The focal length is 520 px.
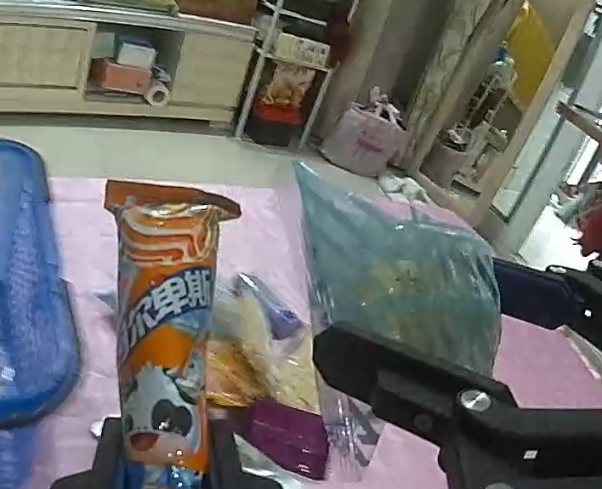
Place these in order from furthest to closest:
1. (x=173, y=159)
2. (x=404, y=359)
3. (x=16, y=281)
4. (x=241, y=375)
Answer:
1. (x=173, y=159)
2. (x=241, y=375)
3. (x=16, y=281)
4. (x=404, y=359)

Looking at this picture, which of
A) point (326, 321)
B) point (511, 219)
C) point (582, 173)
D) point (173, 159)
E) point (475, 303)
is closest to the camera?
point (326, 321)

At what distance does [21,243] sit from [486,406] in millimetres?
346

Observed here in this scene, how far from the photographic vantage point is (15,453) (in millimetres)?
227

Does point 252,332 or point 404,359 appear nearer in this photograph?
point 404,359

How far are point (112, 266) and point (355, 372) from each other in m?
0.398

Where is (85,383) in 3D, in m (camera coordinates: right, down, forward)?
(-0.160, 0.104, 0.358)

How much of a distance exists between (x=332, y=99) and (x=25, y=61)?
114.6 cm

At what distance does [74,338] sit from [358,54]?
6.252 ft

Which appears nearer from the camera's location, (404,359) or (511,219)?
(404,359)

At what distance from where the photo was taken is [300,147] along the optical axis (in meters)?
2.067

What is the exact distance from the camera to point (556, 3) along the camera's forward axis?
9.457 ft

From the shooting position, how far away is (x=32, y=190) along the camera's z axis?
0.326 metres

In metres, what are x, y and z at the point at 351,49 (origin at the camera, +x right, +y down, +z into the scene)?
(0.228, -0.753, 1.945)

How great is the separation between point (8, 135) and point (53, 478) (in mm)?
1411

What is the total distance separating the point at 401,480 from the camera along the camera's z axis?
0.408 m

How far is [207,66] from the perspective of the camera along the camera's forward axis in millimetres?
1738

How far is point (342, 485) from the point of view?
0.380 meters

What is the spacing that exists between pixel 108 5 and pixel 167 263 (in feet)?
5.364

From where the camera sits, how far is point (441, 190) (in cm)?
226.8

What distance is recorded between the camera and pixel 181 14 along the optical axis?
160.3 centimetres

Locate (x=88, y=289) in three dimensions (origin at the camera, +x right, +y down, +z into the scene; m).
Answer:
(-0.189, 0.039, 0.439)

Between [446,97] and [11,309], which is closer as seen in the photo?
[11,309]
